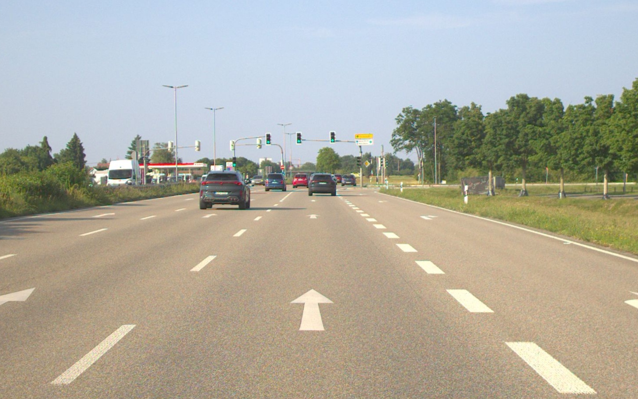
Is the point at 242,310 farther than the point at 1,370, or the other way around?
the point at 242,310

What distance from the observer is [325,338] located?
45.1ft

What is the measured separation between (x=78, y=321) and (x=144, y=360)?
3.33 metres

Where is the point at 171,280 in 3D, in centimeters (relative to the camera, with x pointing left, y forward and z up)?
(202, 2082, -109)

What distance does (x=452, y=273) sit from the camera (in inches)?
880

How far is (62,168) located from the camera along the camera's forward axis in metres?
65.8

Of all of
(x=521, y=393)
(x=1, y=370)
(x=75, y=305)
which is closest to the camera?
(x=521, y=393)

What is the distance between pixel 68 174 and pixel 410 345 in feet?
163

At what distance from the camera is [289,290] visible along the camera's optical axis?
19156 millimetres

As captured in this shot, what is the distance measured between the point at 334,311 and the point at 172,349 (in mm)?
3727

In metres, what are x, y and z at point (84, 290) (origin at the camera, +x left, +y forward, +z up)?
(2.93, 18.97, -1.13)

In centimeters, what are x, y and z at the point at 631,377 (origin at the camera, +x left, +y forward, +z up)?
(-233, 1133, -133)

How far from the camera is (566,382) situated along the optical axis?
11.0 metres

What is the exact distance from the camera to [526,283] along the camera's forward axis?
808 inches

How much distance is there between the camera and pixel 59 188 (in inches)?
2310

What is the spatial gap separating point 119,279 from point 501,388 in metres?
10.7

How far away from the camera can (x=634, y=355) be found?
501 inches

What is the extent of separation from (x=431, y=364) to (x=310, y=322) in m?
3.18

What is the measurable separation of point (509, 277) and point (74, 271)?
21.1 ft

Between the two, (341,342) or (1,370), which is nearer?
(1,370)

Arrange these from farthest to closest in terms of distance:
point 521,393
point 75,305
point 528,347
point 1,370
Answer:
point 75,305, point 528,347, point 1,370, point 521,393

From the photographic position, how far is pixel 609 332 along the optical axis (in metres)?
14.4

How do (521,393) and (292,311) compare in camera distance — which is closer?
(521,393)
